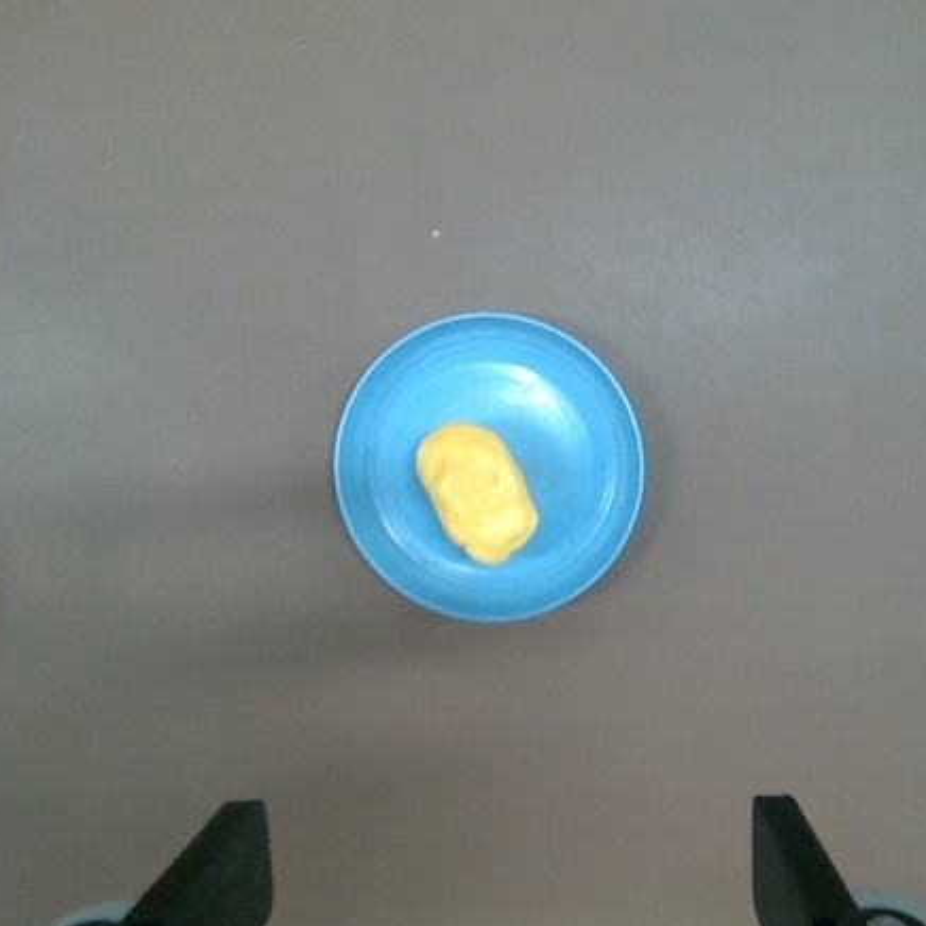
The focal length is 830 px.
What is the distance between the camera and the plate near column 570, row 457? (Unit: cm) 53.7 cm
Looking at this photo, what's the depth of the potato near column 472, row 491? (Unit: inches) 20.0 in
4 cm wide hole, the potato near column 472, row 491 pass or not No
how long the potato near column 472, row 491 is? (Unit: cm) 9.3 cm
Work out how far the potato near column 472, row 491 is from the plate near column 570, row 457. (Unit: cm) 7.1 cm
